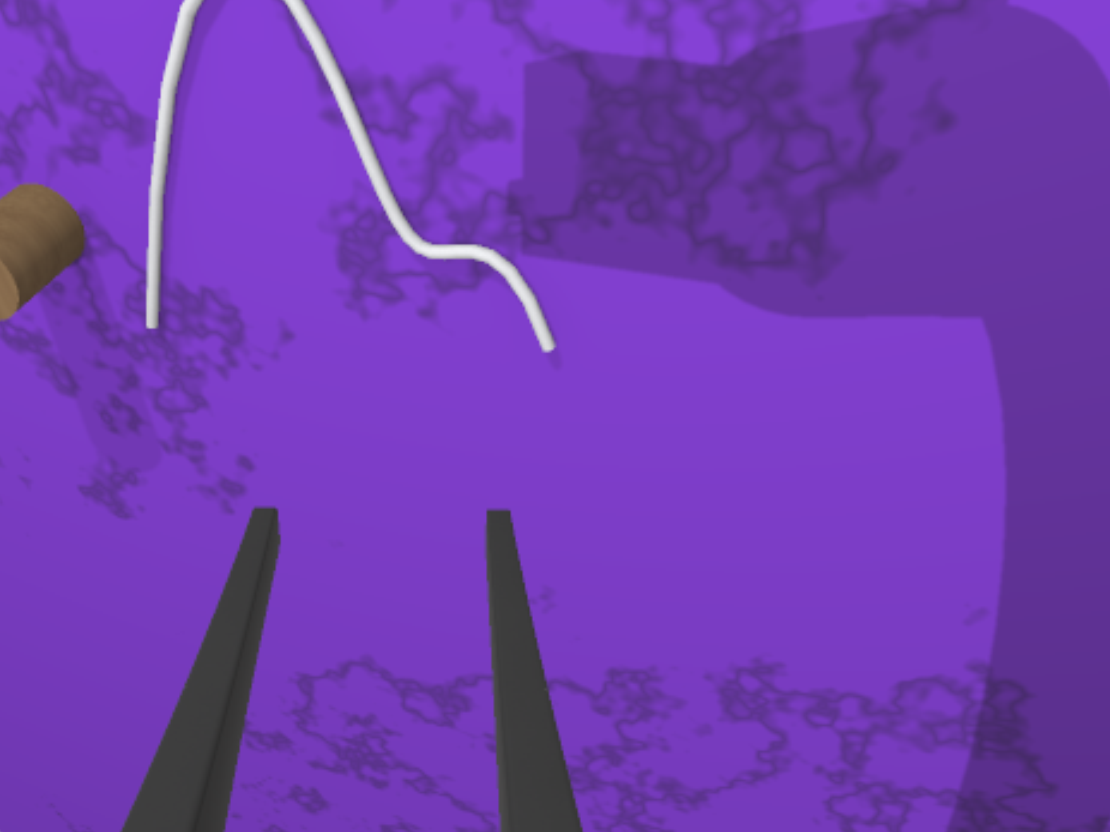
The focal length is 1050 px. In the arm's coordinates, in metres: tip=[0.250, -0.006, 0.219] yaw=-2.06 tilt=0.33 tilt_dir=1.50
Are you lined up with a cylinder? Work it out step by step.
Cylinder: pixel (10, 250)
Spot straight below the gripper: (554, 186)
Offset right in the picture ≈ -0.168 m
Offset up in the picture ≈ -0.031 m
Picture right, in the arm's axes = (cos(yaw), sin(yaw)) = (cos(-2.06), sin(-2.06)) = (-0.470, -0.883)
Picture up, in the arm's axes = (-sin(yaw), cos(yaw)) = (0.883, -0.470)
Move = offset right × picture right + offset up × picture up = -0.168 × (-0.470, -0.883) + (-0.031) × (0.883, -0.470) = (0.052, 0.163) m
Goal = tip + move = (0.250, -0.006) + (0.052, 0.163) = (0.302, 0.157) m
Length of the move = √(0.052² + 0.163²) = 0.171 m
Lined up (within 0.02 m)? 0.171 ≥ 0.02, so no
